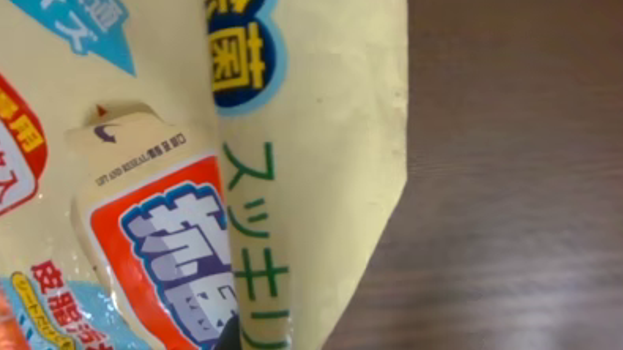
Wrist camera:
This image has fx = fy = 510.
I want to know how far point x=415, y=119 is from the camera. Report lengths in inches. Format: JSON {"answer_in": 9.2}
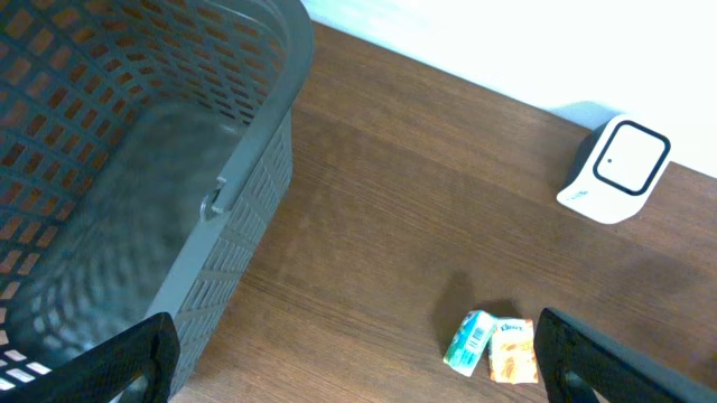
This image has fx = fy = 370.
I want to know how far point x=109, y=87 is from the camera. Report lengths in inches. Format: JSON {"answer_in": 17.3}
